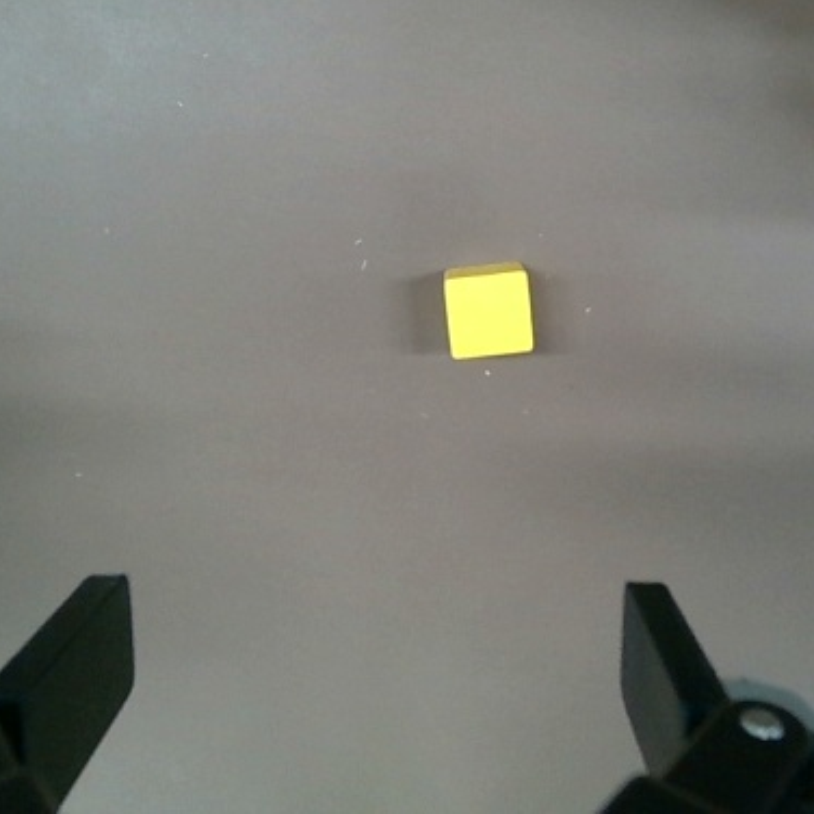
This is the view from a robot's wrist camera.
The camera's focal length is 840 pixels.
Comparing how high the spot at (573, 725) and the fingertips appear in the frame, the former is lower.
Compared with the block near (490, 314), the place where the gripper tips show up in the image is lower.
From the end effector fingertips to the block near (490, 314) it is 34.1 cm.
